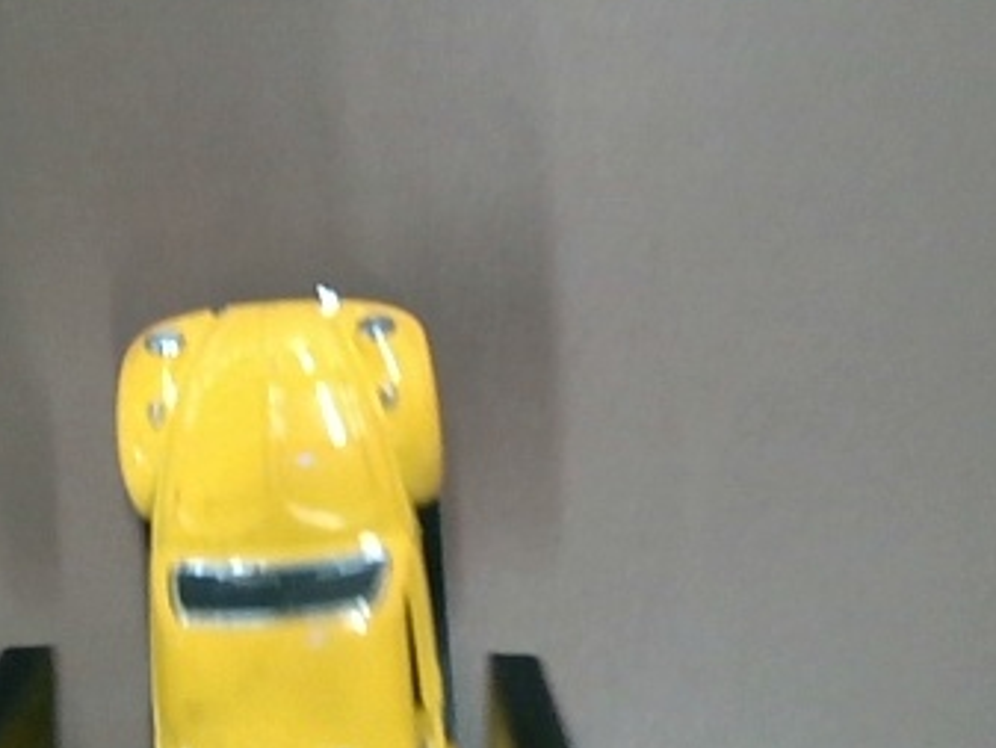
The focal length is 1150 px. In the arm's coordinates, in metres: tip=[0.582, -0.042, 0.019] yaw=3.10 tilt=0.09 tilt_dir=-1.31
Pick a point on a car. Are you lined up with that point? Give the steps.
Car: at (285, 643)
Where the gripper would land: (277, 707)
Gap right in the image ~ 0.002 m
Gap up in the image ~ 0.016 m
Image right, in the arm's axes = (cos(yaw), sin(yaw)) = (cos(3.10), sin(3.10)) = (-0.999, 0.042)
Image up, in the arm's axes = (-sin(yaw), cos(yaw)) = (-0.042, -0.999)
Move = gap right * image right + gap up * image up = 0.002 * (-0.999, 0.042) + 0.016 * (-0.042, -0.999) = (-0.003, -0.016) m
New position = tip + move = (0.582, -0.042) + (-0.003, -0.016) = (0.579, -0.058) m
Distance to move = sqrt((-0.003)**2 + (-0.016)**2) = 0.016 m
Lined up (within 0.02 m)? 0.016 < 0.02, so yes
